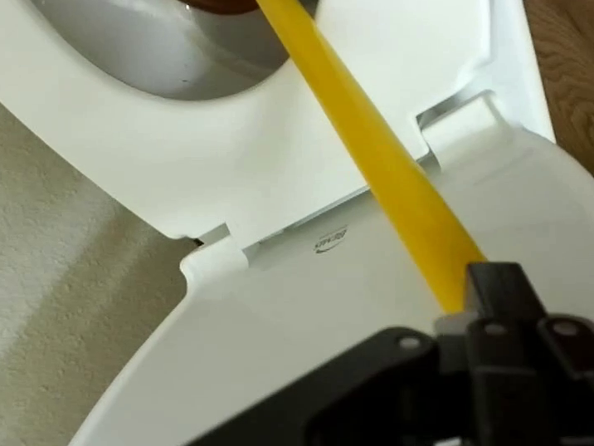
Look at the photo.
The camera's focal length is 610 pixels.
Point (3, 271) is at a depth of 739mm.
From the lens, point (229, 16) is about 487mm away.
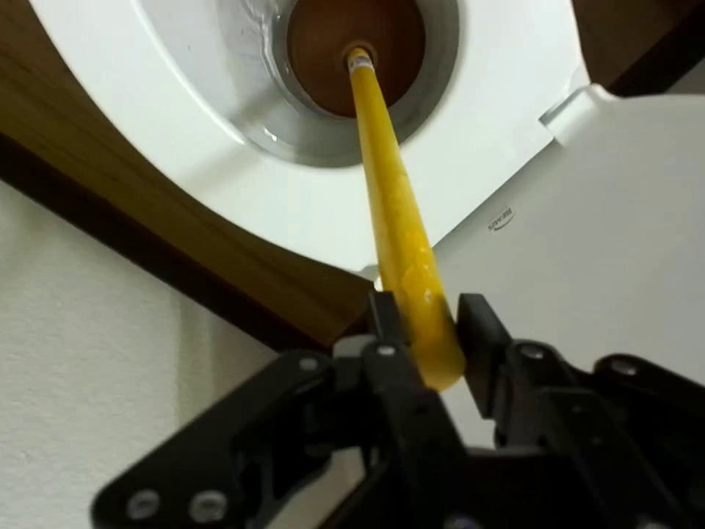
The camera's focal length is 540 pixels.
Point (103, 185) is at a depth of 873mm.
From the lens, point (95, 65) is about 415mm away.
